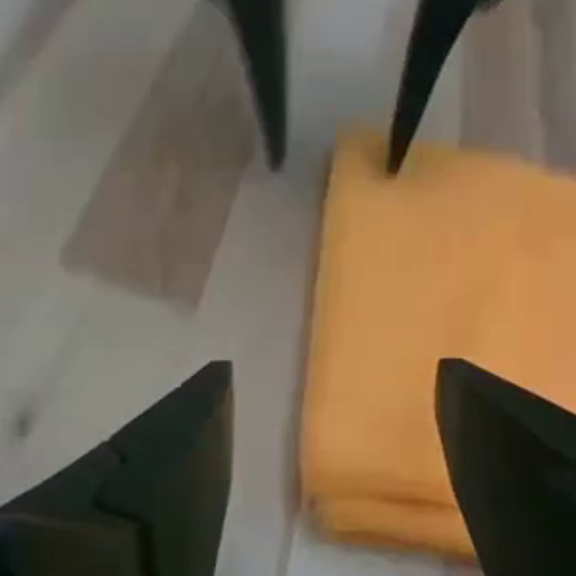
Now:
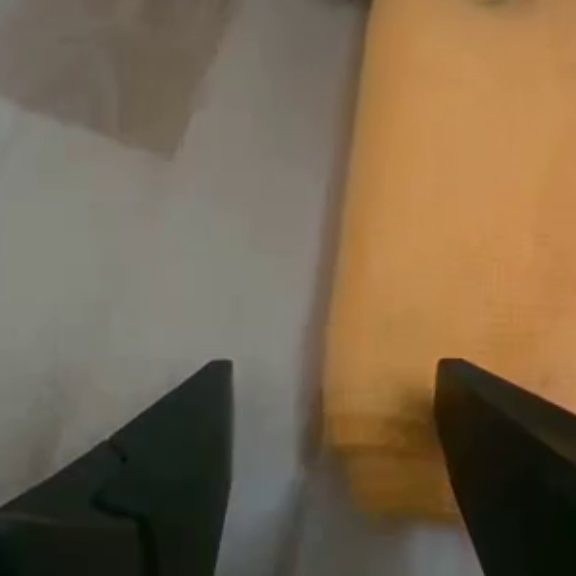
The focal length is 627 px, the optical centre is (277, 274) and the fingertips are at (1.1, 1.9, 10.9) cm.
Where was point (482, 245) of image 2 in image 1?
[405, 362]
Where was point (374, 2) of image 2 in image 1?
[330, 196]
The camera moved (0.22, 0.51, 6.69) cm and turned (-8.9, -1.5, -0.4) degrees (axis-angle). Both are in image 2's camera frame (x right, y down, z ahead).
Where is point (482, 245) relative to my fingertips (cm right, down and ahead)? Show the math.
Match in image 1: (405, 362)
Lens distortion: small
With the camera's turn undone = (405, 362) rotated by (8.9, 1.5, 0.4) degrees = (421, 265)
Parallax in x = 421 − 482 = -61 px
Pixels from centre = 421 − 277 = 144 px
Depth = (focal length × move right − pixels from centre × move ahead) ÷ parallax = (627 × 0.22 − 144 × 6.69) ÷ (-61) = (137.94 − 963.36) ÷ (-61) = -825.42 ÷ (-61) = 13.5 cm
Right of the camera = (x − centre x) × depth ÷ focal length = (482 − 277) × 13.5 ÷ 627 = 4.4 cm
Down from the camera = (y − centre y) × depth ÷ focal length = (245 − 274) × 13.5 ÷ 627 = -0.6 cm
Offset = (right, down, depth) − fingertips = (4.4, -0.6, 13.5) − (1.1, 1.9, 10.9) = (3.3, -2.5, 2.6) cm
Between the fingers? no
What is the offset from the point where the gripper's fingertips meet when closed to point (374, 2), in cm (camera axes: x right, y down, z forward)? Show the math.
Match in image 1: (330, 196)
Lens distortion: small
With the camera's turn undone = (330, 196) rotated by (8.9, 1.5, 0.4) degrees = (350, 94)
Parallax in y = 94 − 2 = 92 px
Pixels from centre = 94 − 274 = -180 px
Depth = (focal length × move down − pixels from centre × move ahead) ÷ parallax = (627 × 0.51 − (-180) × 6.69) ÷ 92 = (319.77 − (-1204.2)) ÷ 92 = 1523.97 ÷ 92 = 16.6 cm
Right of the camera = (x − centre x) × depth ÷ focal length = (374 − 277) × 16.6 ÷ 627 = 2.6 cm
Down from the camera = (y − centre y) × depth ÷ focal length = (2 − 274) × 16.6 ÷ 627 = -7.2 cm
Offset = (right, down, depth) − fingertips = (2.6, -7.2, 16.6) − (1.1, 1.9, 10.9) = (1.5, -9.1, 5.7) cm
Between the fingers? no
